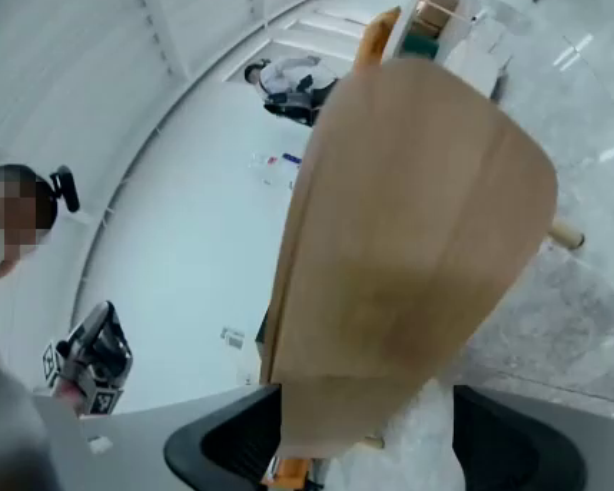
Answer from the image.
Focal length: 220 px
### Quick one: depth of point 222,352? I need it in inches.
65.5in

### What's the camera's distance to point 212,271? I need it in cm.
185.7cm

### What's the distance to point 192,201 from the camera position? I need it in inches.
80.7in

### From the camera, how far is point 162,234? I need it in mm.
1971mm

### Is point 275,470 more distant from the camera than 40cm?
yes

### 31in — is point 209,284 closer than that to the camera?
no

